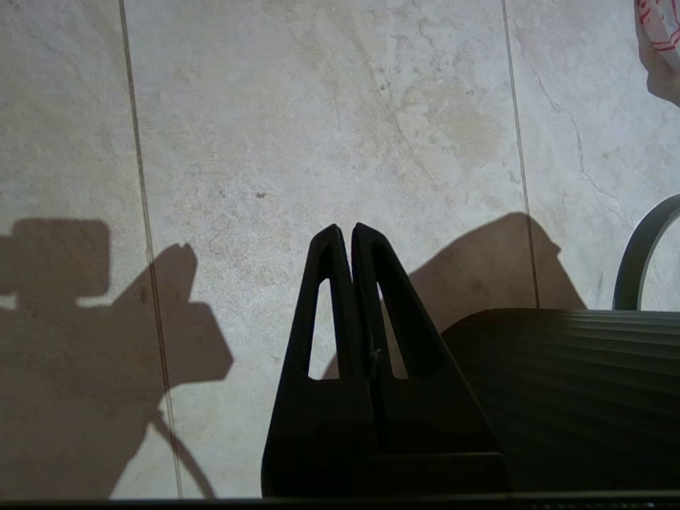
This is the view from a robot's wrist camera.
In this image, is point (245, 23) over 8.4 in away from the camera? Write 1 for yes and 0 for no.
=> 1
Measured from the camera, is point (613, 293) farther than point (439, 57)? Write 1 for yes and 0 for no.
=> 1
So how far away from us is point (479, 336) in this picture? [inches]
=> 12.4 in.
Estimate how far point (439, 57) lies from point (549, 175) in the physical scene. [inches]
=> 5.3 in.
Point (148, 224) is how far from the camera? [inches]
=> 11.0 in.
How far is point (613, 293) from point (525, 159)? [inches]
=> 5.8 in.
